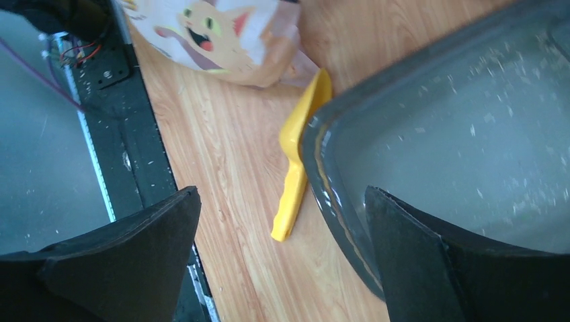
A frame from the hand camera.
How far does the spot at pixel <340, 293> lie from the point of view of this shot in inches? Just the number.
=> 15.6
I'm wondering how far the spot at pixel <74, 308> is from the spot at pixel <106, 219>. In inches, please. Just the number.
=> 18.6
Which of the spot at pixel <49, 167> and the spot at pixel <74, 308> is at the greater distance from the camera?
=> spot at pixel <49, 167>
How do the spot at pixel <369, 209> and the spot at pixel <106, 219> compare, which is closer to the camera?
=> spot at pixel <369, 209>
Could you estimate how far the spot at pixel <296, 49> is from the camera in inches? Just the number.
=> 13.2
What's the range from the camera to the spot at pixel <80, 221> in inches? Just the number.
=> 18.7
